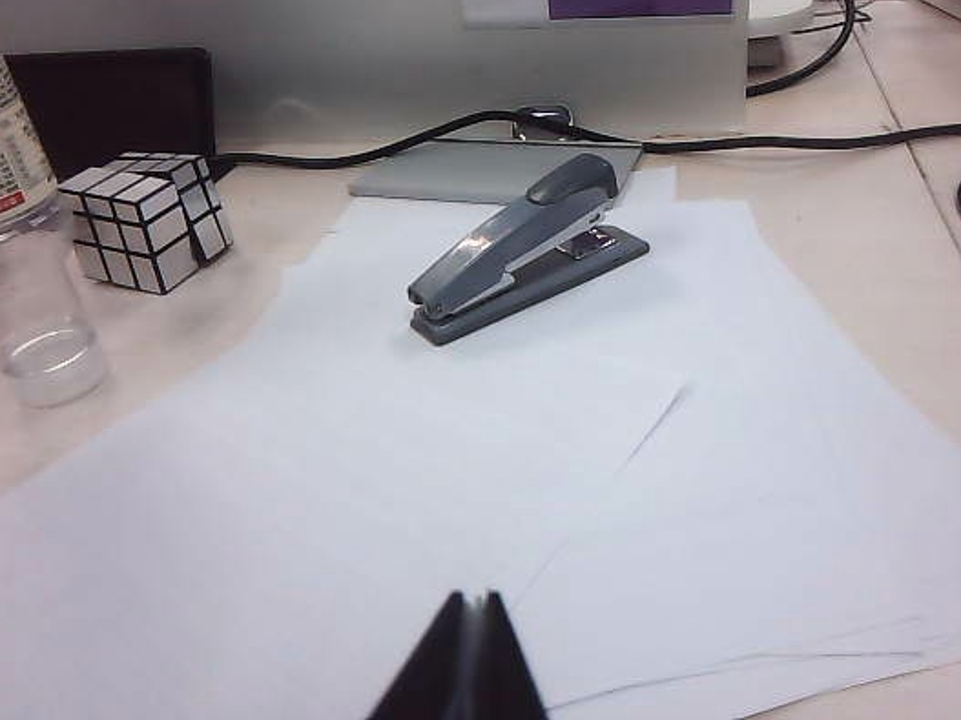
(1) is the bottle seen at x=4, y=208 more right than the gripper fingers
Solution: No.
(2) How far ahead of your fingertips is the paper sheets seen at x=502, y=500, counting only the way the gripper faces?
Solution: ~15.6 cm.
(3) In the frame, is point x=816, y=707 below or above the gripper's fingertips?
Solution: Below.
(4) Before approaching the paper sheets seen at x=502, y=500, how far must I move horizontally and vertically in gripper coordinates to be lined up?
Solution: Left by 1.2 cm, down by 14.8 cm.
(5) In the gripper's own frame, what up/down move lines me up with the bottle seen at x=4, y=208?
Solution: Down by 6.6 cm.
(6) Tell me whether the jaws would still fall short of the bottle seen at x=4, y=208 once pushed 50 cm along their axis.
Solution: No.
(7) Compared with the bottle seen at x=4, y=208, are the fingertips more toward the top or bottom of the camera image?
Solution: Bottom.
